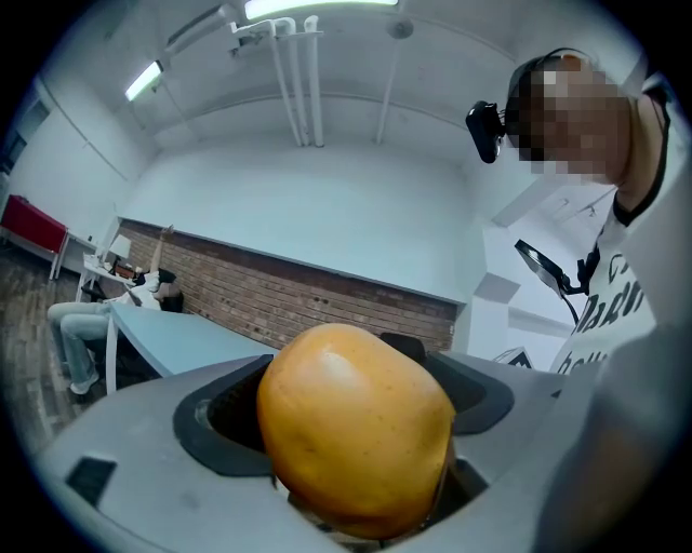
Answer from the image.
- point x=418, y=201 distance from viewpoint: 4.4 ft
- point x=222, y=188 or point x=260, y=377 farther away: point x=222, y=188
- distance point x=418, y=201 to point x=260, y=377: 5.3 ft
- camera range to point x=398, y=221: 4.2 ft
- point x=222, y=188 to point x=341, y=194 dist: 4.1 ft
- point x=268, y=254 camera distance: 3.8 ft
